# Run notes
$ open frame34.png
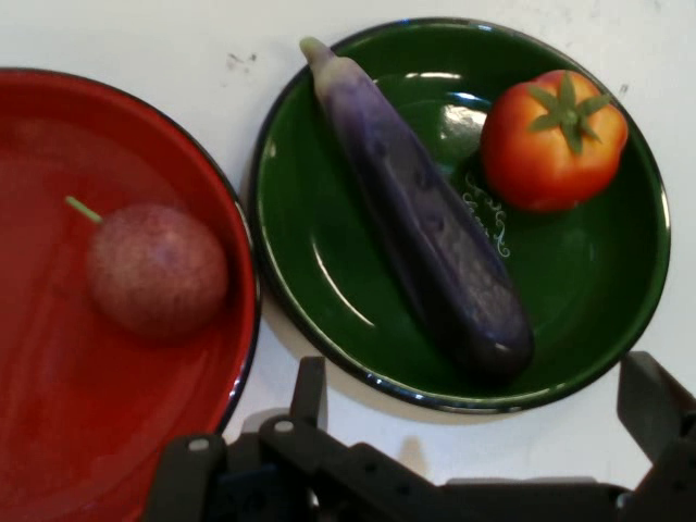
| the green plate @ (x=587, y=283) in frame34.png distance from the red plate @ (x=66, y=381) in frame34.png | 0.28 meters. |
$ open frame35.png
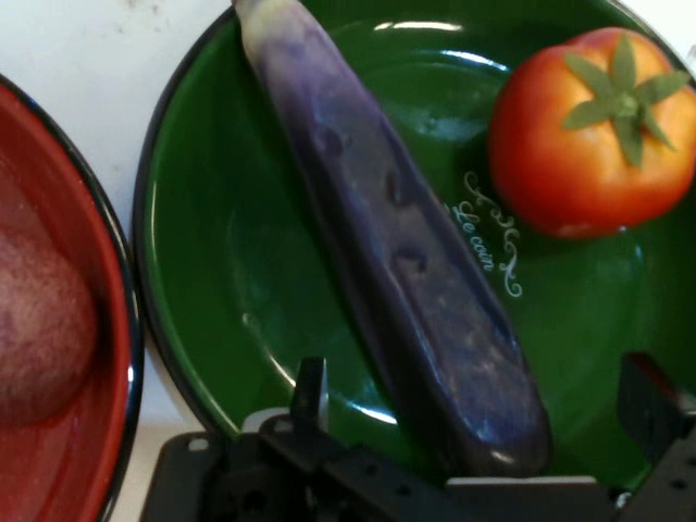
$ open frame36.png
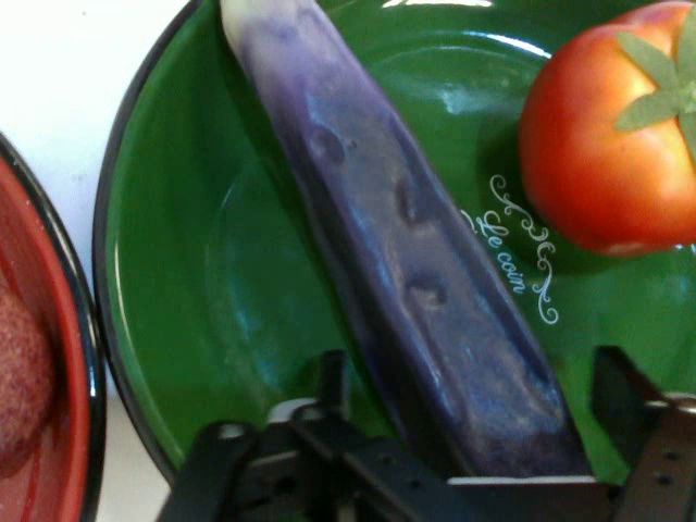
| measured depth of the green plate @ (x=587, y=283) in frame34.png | 0.37 meters. |
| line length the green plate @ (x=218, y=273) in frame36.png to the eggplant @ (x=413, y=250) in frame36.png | 0.07 meters. |
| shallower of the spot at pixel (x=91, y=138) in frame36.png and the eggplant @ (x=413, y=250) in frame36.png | The eggplant @ (x=413, y=250) in frame36.png. |
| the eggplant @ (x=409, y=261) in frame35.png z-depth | 0.22 meters. |
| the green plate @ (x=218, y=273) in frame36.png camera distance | 0.21 meters. |
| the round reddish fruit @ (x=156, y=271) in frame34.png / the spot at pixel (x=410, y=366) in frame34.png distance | 0.13 meters. |
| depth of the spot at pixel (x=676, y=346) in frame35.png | 0.25 meters. |
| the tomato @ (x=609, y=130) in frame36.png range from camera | 0.17 meters. |
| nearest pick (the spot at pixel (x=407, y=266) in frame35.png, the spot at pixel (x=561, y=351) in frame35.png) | The spot at pixel (x=407, y=266) in frame35.png. |
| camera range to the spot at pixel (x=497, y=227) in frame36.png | 0.23 meters. |
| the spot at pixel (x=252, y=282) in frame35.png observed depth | 0.25 meters. |
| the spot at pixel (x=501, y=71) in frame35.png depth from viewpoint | 0.28 meters. |
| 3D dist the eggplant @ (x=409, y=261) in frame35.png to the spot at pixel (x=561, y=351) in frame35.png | 0.08 meters. |
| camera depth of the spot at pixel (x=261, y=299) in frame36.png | 0.21 meters. |
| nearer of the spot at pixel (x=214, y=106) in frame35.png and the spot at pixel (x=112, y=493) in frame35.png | The spot at pixel (x=112, y=493) in frame35.png. |
